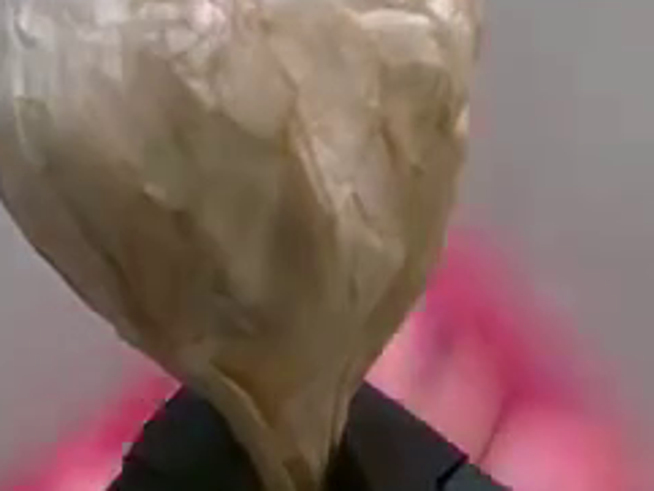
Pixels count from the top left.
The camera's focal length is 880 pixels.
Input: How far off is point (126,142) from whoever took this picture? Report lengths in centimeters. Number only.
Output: 7.3
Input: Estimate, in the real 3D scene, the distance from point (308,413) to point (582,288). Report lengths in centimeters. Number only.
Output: 13.4
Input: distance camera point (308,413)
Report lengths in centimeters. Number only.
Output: 8.1
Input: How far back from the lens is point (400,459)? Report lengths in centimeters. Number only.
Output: 7.7
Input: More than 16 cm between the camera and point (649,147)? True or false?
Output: True
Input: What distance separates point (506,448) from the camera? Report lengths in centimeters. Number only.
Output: 20.2
